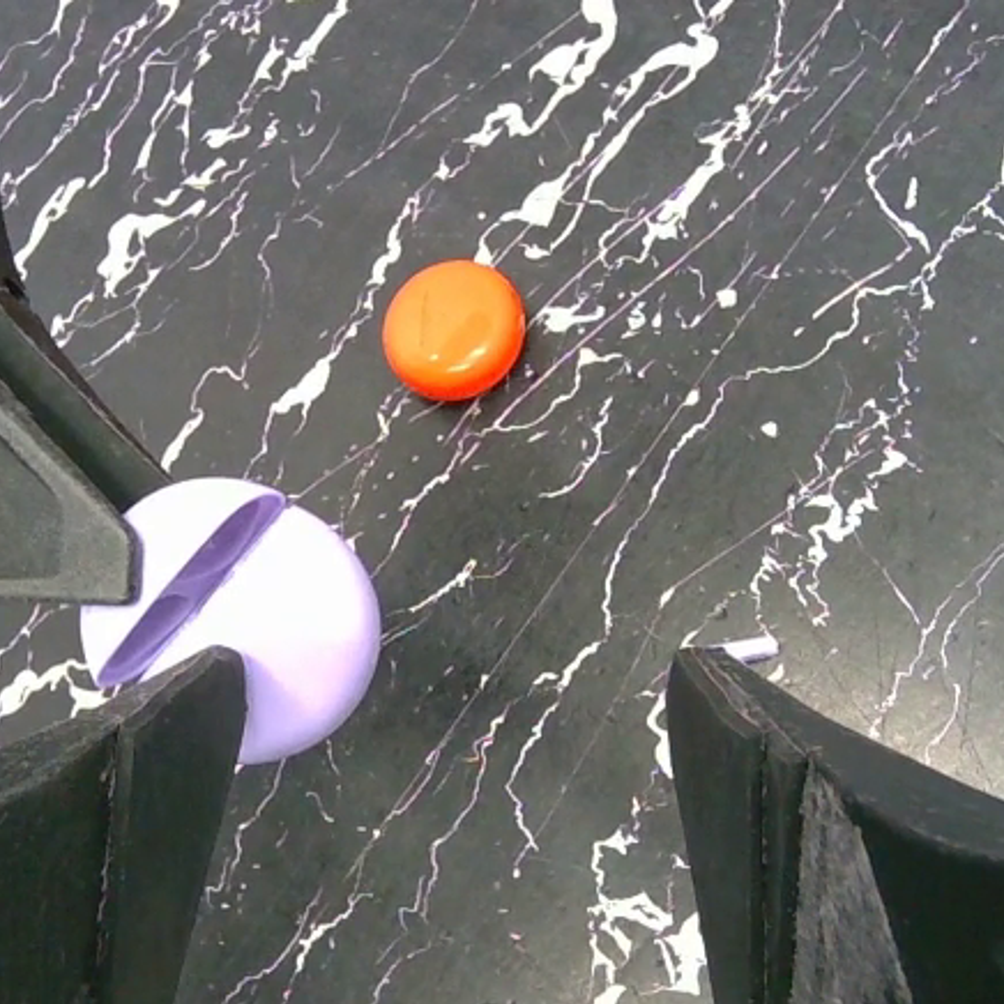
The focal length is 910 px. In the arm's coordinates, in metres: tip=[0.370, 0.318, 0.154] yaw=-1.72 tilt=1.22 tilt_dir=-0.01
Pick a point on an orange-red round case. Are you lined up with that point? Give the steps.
Orange-red round case: at (452, 330)
Where the gripper would land if lowered straight down: (623, 750)
Offset right in the image ≈ -0.046 m
Offset up in the image ≈ 0.137 m
Image right, in the arm's axes = (cos(yaw), sin(yaw)) = (cos(-1.72), sin(-1.72)) = (-0.149, -0.989)
Image up, in the arm's axes = (-sin(yaw), cos(yaw)) = (0.989, -0.149)
Move = offset right * image right + offset up * image up = -0.046 * (-0.149, -0.989) + 0.137 * (0.989, -0.149) = (0.142, 0.025) m
Goal = tip + move = (0.370, 0.318) + (0.142, 0.025) = (0.512, 0.343) m
Length of the move = sqrt(0.142^2 + 0.025^2) = 0.144 m
Lined up (within 0.02 m)? 0.144 >= 0.02, so no
